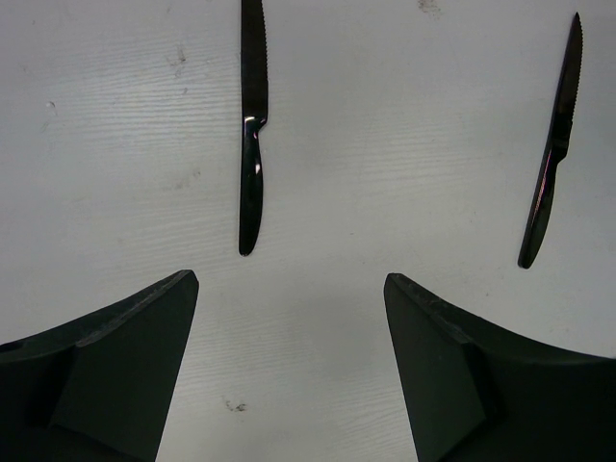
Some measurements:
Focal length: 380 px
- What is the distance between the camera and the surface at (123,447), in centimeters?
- It's 9.2cm away.
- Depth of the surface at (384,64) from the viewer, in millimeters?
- 291mm from the camera.
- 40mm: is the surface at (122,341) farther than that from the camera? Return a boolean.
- True
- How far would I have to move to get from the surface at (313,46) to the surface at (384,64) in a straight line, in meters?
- About 0.057m apart.
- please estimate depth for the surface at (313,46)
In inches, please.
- Roughly 11.1in.
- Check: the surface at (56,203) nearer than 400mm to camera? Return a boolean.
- True
